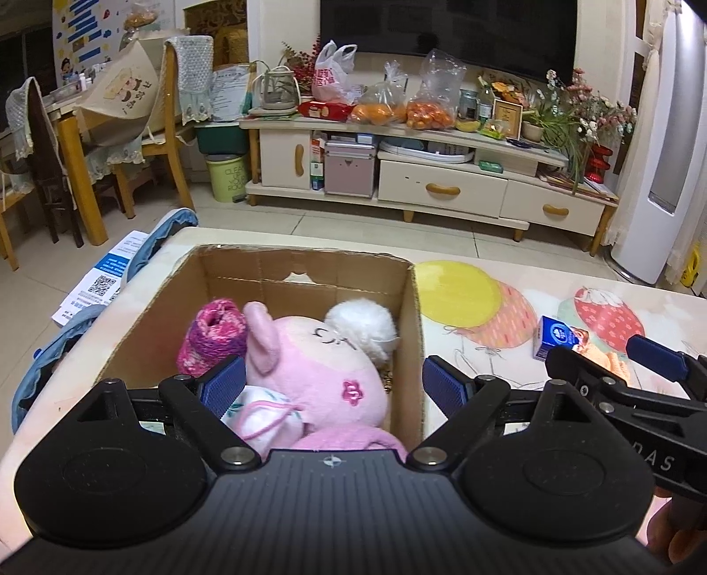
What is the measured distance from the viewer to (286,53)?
1278 mm

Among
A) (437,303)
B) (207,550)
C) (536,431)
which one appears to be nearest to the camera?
(207,550)

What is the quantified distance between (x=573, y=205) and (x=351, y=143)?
969mm

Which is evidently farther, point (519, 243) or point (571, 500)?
point (519, 243)

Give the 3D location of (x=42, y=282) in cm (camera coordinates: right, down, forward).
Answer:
(-124.0, -6.0, 105.9)

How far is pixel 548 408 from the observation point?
7.4 cm

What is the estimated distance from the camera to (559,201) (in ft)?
3.548

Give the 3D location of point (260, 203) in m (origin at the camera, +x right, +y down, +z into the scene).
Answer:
(-0.321, -0.448, 1.555)

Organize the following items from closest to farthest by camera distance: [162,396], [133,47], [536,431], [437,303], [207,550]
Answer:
[207,550] < [536,431] < [162,396] < [437,303] < [133,47]

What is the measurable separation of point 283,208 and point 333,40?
2.706 feet

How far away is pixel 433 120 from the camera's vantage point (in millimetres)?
1060

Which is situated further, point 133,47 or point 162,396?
point 133,47

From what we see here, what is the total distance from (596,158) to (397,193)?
1015 mm

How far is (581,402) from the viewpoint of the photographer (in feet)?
0.239

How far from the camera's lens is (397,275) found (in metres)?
0.276

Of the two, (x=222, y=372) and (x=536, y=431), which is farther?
(x=222, y=372)

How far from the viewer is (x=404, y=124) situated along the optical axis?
3.636 feet

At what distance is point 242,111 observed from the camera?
1.394 meters

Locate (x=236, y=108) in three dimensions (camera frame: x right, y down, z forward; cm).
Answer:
(-43.7, -91.5, 140.1)

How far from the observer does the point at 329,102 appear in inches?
46.94

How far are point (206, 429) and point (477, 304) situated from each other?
35.7cm

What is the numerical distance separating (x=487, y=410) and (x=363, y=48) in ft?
4.843

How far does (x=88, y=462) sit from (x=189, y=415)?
0.031 metres
